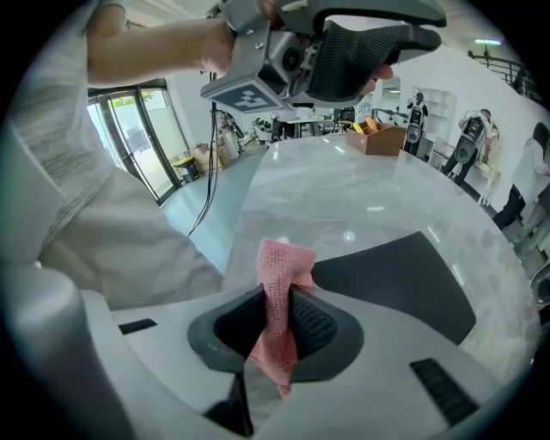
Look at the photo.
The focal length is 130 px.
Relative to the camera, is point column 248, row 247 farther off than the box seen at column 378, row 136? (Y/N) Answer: N
